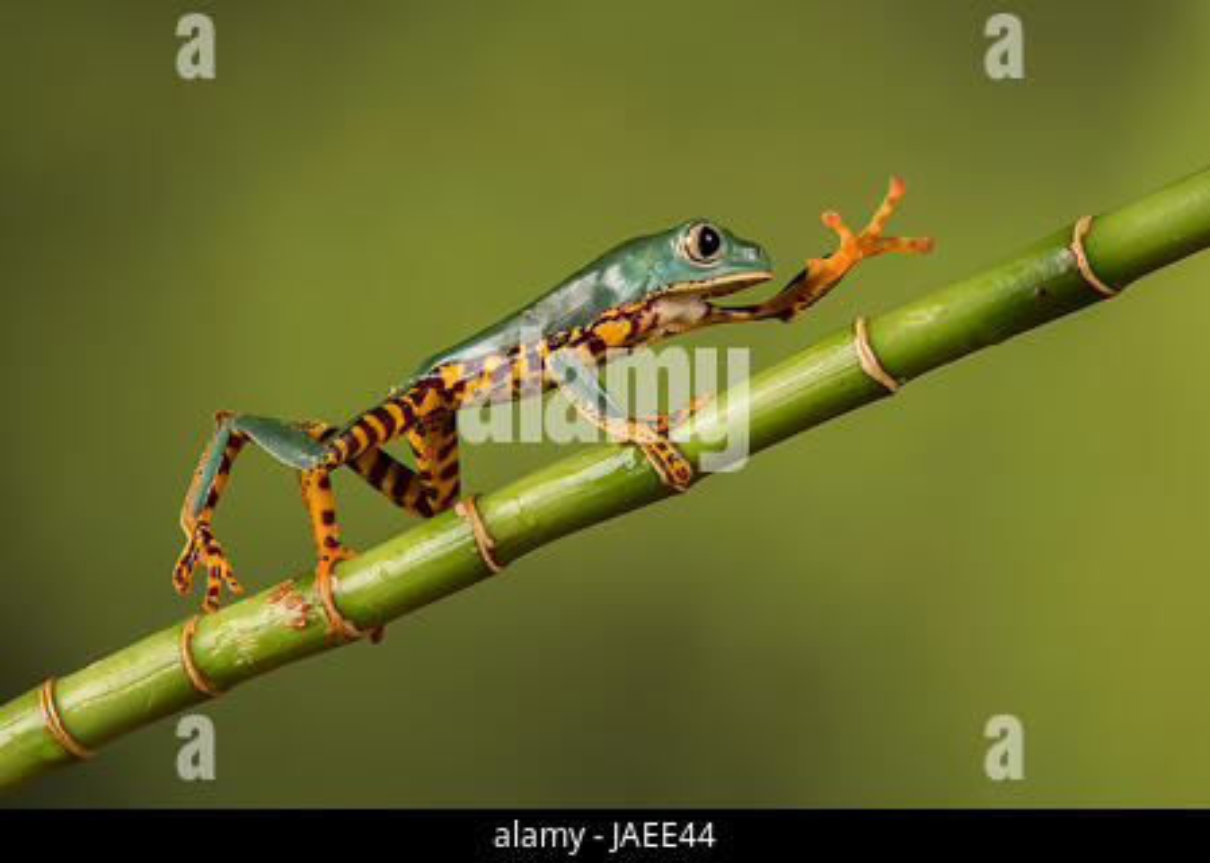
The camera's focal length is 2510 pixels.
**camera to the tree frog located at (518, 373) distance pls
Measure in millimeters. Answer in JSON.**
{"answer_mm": 338}

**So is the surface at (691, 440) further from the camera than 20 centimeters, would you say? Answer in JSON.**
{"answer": true}

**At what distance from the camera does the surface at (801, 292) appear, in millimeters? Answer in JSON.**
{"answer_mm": 341}

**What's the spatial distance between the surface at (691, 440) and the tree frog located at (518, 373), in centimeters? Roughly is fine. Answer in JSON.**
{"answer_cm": 3}

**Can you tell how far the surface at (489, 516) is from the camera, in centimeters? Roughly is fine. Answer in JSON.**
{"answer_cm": 33}

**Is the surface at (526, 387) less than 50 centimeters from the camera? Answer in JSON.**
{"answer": true}

